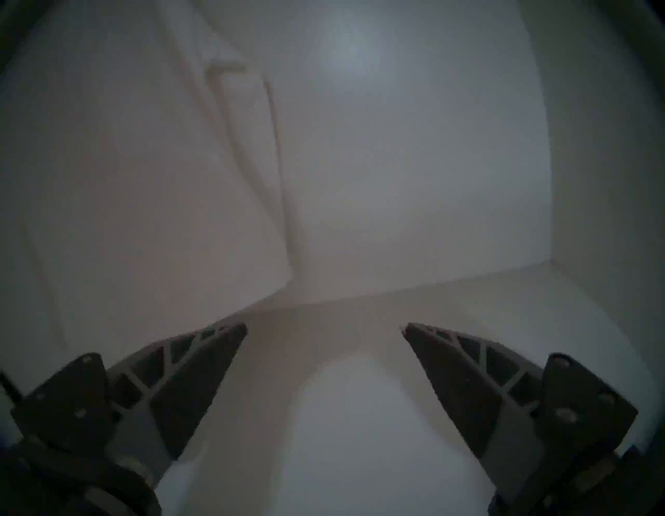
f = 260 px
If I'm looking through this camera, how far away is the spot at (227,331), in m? It's 0.094 m away.
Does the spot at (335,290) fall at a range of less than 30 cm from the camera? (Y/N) N
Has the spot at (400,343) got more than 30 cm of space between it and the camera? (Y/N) Y
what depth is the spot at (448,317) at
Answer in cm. About 41.3 cm from the camera.
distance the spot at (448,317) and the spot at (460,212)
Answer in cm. It's about 18.5 cm.
